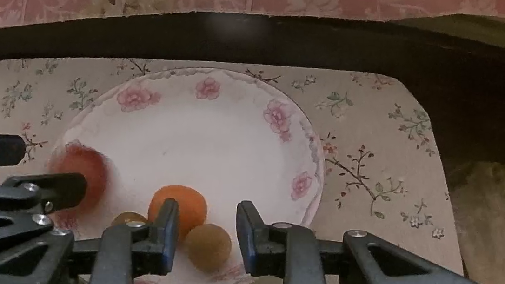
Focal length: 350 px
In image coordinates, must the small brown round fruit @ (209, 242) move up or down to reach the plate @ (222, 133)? up
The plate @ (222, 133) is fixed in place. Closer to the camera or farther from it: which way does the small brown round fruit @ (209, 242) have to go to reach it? farther
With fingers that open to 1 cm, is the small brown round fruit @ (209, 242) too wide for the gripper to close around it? yes
